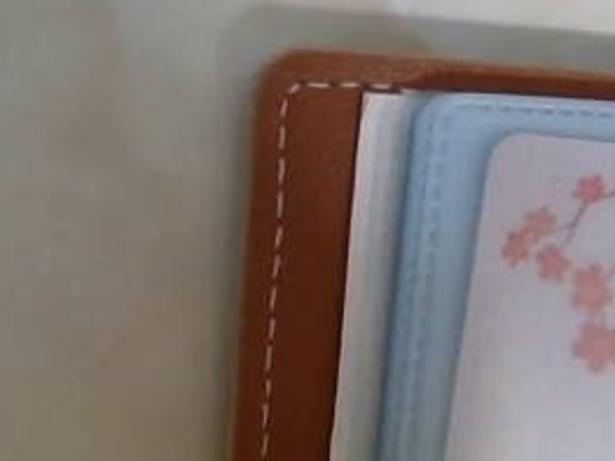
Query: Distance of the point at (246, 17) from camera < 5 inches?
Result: yes
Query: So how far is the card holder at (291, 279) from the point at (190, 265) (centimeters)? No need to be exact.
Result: 1 centimeter
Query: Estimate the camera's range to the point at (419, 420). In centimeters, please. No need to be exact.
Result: 9 centimeters
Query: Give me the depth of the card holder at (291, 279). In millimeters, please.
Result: 90 millimeters
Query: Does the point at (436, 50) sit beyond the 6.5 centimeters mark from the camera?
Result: yes
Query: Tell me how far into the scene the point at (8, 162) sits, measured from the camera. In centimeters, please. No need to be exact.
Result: 8 centimeters
